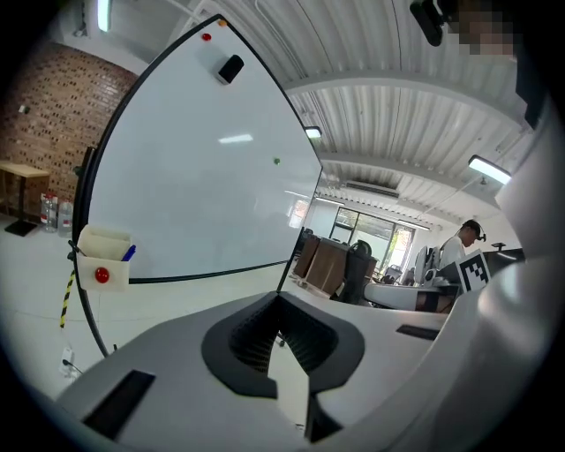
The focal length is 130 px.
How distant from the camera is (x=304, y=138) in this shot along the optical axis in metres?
0.76

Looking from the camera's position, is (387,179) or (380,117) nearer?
(380,117)

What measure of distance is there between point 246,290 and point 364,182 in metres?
3.87

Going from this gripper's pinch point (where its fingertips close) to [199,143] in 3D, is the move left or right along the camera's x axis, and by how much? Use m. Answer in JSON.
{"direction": "left", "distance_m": 0.246}

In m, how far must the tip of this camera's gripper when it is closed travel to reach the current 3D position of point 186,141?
0.43

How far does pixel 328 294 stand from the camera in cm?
219.3

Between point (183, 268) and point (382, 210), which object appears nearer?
point (183, 268)

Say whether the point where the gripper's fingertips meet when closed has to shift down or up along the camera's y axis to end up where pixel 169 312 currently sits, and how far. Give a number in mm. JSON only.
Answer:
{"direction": "down", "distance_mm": 823}

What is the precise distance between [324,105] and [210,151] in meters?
2.10

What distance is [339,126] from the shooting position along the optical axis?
6.014 ft

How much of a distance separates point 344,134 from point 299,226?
204.3 centimetres

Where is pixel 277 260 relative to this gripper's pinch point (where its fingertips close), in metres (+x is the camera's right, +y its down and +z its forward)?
(-0.035, 0.221, 0.865)

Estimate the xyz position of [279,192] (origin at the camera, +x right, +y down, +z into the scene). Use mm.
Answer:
(-10, -179, 728)

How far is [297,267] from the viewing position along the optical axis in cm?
263.4

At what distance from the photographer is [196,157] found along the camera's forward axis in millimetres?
330

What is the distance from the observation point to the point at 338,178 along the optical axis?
3.59 metres

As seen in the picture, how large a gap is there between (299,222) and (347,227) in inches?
153.43

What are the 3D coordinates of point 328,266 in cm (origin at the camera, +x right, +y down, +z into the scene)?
(85.1, 75.2, 225.0)

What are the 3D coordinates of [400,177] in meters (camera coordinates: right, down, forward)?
(2.674, -1.061, 2.317)

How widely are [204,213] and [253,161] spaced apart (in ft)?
0.94

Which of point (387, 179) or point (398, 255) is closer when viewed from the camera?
point (387, 179)

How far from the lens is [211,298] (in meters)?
1.58

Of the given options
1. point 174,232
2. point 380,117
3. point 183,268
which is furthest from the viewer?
point 380,117

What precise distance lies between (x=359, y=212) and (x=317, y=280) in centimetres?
327.0

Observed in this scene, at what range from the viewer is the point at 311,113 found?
5.807 ft

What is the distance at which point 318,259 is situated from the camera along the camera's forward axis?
236.6 cm

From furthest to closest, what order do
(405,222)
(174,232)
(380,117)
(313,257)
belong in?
(405,222) → (313,257) → (380,117) → (174,232)
